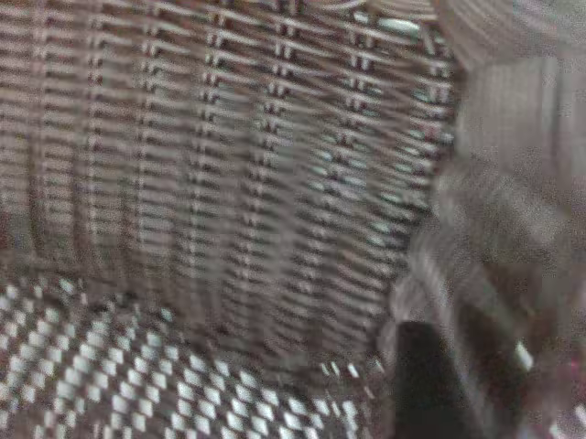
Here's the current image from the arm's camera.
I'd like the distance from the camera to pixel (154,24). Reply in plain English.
Maybe 20.1 centimeters.
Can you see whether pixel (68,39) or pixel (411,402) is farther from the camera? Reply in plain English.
The farther one is pixel (68,39).
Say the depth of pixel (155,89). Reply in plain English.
About 21.1 centimeters.
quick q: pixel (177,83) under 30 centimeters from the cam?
yes
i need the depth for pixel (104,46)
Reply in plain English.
About 21.1 centimeters from the camera.
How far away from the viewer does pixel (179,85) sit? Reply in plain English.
20.7 centimeters.
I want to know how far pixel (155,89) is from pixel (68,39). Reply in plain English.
approx 3.9 centimeters
